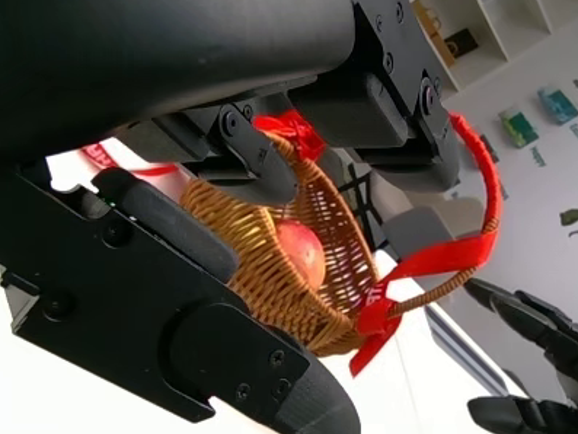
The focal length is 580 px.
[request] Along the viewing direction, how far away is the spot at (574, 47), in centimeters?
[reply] 347.4 cm.
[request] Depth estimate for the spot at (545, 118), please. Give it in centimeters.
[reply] 334.8 cm.
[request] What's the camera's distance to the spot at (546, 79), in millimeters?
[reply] 3485 mm.
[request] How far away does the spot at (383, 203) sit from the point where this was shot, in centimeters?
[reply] 302.6 cm.
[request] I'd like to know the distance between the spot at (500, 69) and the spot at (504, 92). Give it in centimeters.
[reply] 22.0 cm.
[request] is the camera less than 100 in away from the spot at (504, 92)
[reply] No.
